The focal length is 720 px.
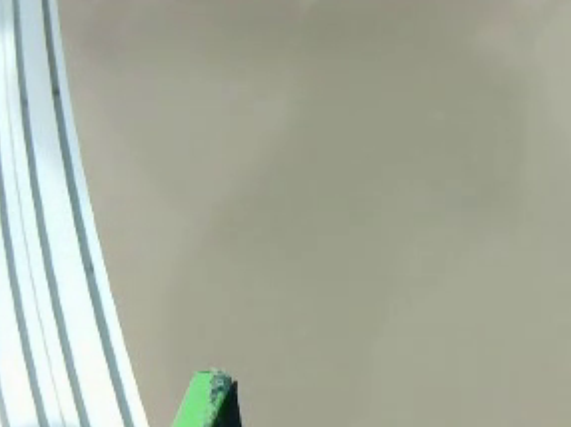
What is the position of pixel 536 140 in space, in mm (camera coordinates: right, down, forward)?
(129, -38, 356)

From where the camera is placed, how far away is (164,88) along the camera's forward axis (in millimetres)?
394

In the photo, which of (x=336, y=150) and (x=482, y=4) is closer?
(x=336, y=150)

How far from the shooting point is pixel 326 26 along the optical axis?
40.1 centimetres

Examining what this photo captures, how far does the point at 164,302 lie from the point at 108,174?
0.079m

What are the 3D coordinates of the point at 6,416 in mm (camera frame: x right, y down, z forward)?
(-200, 140, 472)

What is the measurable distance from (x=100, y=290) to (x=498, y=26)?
320 millimetres

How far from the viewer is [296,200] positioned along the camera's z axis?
1.165 ft

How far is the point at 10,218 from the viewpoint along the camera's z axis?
0.539 m

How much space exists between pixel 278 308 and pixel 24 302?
25.9cm

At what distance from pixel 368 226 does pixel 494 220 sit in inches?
2.41

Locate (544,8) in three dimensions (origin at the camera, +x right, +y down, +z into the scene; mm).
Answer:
(149, -122, 394)

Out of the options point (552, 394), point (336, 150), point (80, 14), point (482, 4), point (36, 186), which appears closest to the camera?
point (552, 394)

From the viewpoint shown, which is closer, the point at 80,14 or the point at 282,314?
the point at 282,314

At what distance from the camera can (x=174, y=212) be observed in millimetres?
359

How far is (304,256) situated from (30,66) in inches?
15.05

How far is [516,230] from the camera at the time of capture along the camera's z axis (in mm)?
335

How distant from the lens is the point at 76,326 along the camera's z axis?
49.4cm

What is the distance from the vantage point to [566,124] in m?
0.358

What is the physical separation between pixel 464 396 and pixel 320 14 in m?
0.228

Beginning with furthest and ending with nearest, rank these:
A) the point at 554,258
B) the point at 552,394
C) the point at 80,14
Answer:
1. the point at 80,14
2. the point at 554,258
3. the point at 552,394

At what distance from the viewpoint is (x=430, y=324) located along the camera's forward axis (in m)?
0.320

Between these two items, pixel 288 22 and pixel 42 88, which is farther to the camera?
pixel 42 88
